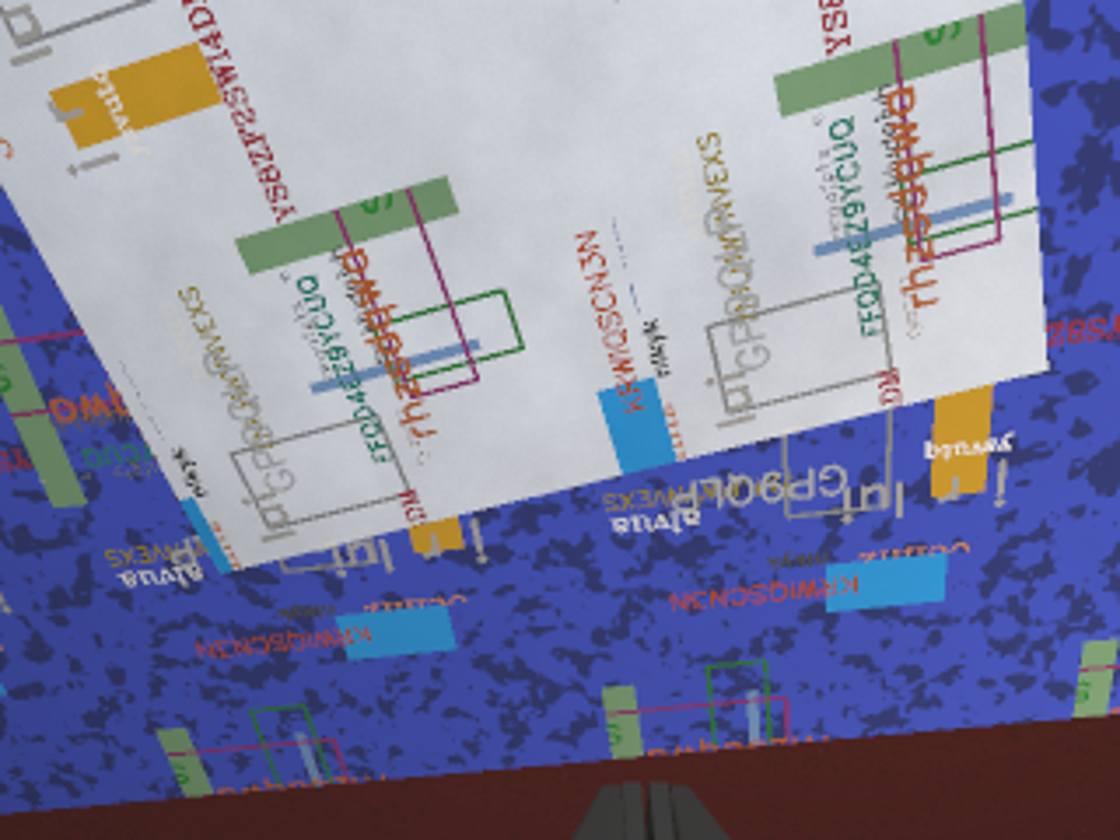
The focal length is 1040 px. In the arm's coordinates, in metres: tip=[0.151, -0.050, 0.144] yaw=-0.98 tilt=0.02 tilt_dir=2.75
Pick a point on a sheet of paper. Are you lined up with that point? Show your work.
Sheet of paper: pixel (509, 148)
Where the gripper would land: (608, 260)
Gap right in the picture ≈ -0.030 m
Gap up in the picture ≈ 0.033 m
Picture right, in the arm's axes = (cos(yaw), sin(yaw)) = (cos(-0.98), sin(-0.98)) = (0.557, -0.830)
Picture up, in the arm's axes = (-sin(yaw), cos(yaw)) = (0.830, 0.557)
Move = gap right × picture right + gap up × picture up = -0.030 × (0.557, -0.830) + 0.033 × (0.830, 0.557) = (0.011, 0.043) m
Goal = tip + move = (0.151, -0.050) + (0.011, 0.043) = (0.162, -0.007) m
Length of the move = √(0.011² + 0.043²) = 0.044 m
Lined up (within 0.02 m)? 0.044 ≥ 0.02, so no
